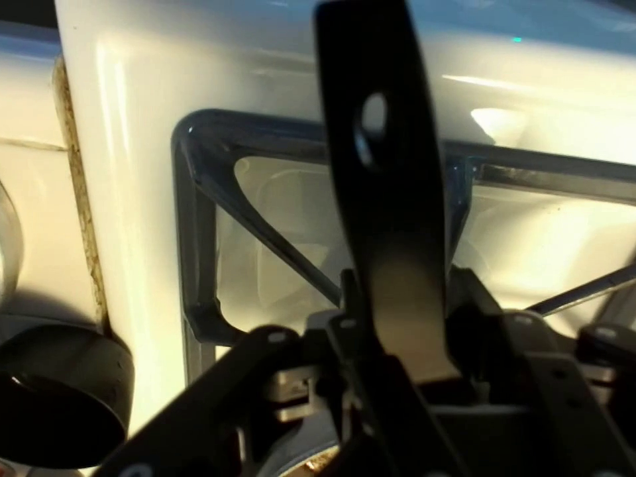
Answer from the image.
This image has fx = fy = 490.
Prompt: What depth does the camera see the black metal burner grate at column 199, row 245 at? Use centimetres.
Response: Maybe 25.8 centimetres.

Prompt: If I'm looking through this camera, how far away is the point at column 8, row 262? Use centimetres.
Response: It's about 24.4 centimetres away.

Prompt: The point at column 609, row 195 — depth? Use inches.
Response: Roughly 8.7 inches.

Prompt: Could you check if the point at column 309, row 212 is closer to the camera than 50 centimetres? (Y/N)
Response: Y.

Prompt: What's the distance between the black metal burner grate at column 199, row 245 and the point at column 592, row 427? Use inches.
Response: About 8.3 inches apart.

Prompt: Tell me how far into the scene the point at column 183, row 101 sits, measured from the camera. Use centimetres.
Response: Maybe 21.1 centimetres.

